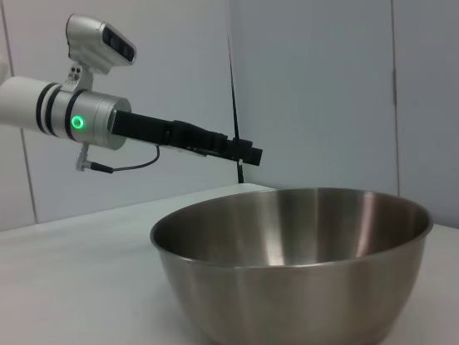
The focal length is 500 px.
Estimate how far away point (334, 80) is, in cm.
79.2
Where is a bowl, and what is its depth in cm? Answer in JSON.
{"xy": [299, 273], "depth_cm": 35.2}
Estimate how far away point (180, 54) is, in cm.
99.2
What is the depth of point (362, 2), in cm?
70.8
